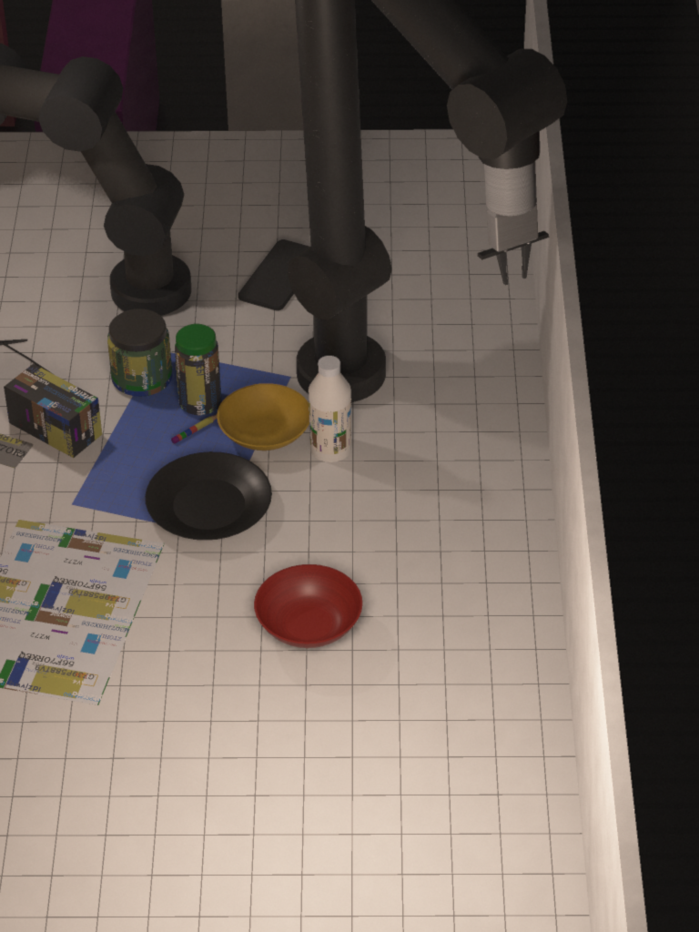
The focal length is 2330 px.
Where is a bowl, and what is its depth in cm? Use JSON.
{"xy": [308, 605], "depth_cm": 308.4}
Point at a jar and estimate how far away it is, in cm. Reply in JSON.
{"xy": [197, 369], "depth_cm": 329.5}
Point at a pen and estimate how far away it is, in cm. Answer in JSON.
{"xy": [193, 429], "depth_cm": 332.9}
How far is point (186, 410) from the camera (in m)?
3.358
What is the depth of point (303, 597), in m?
3.090
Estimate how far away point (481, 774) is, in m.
2.880
